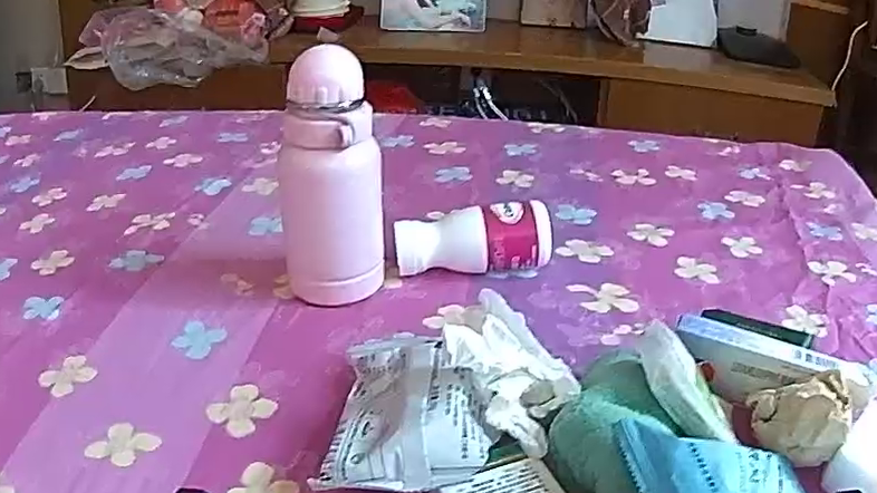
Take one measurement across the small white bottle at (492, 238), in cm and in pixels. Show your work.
Actual size: about 11.0 cm
Edge pixels: (395, 249), (552, 232)
Size in the image = sqrt((552 - 395)^2 + (249 - 232)^2) = 158 px
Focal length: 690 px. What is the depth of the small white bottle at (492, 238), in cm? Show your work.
Distance from the camera = focal length * actual size / size in the image = 690 * 11.0 / 158 = 48.0 cm
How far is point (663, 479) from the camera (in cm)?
25.5
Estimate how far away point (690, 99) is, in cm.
146.2
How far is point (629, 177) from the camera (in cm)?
69.0
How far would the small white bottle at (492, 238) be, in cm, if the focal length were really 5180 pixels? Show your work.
Distance from the camera = focal length * actual size / size in the image = 5180 * 11.0 / 158 = 360.6 cm
